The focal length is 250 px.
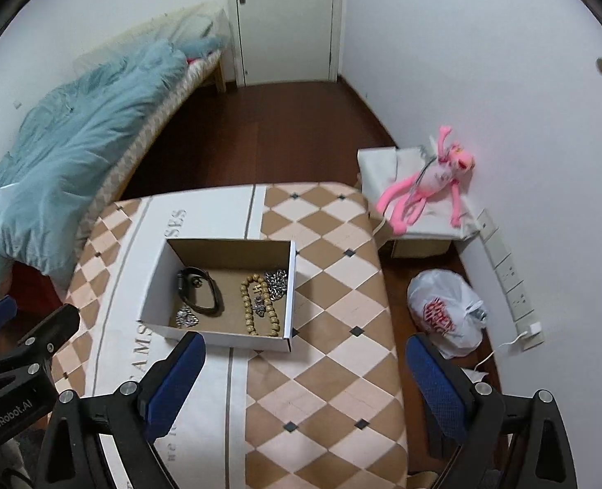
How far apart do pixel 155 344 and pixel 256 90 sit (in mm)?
2233

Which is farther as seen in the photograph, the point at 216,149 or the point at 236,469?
the point at 216,149

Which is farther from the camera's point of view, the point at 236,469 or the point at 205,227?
the point at 205,227

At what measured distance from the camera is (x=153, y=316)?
27.1cm

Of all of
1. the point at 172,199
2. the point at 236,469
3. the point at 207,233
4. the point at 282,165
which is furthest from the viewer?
the point at 282,165

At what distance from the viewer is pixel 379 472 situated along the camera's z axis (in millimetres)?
196

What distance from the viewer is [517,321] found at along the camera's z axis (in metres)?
0.50

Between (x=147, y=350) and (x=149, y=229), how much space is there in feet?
0.75

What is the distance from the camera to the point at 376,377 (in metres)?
0.27

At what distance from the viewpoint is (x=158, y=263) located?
29.0cm

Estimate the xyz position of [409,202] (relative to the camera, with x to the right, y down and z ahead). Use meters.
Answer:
(0.359, -0.143, 0.785)

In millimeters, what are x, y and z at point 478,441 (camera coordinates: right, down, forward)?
(48, 52, 39)

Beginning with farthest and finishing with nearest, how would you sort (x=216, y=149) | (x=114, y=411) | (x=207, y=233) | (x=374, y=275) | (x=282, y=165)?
1. (x=216, y=149)
2. (x=282, y=165)
3. (x=207, y=233)
4. (x=374, y=275)
5. (x=114, y=411)

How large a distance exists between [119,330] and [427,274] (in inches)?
32.71

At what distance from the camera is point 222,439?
0.737 feet

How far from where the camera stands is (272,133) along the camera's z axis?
1.43 metres

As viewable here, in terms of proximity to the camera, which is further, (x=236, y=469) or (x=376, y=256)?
(x=376, y=256)

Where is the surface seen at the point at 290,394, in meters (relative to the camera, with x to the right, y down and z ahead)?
(-0.013, 0.176, 0.262)

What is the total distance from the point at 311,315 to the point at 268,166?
1.05 metres

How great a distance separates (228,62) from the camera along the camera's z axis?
1.79 m

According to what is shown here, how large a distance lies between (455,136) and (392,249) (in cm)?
48.3

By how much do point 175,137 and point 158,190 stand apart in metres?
0.55

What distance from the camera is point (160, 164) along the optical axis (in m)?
1.29
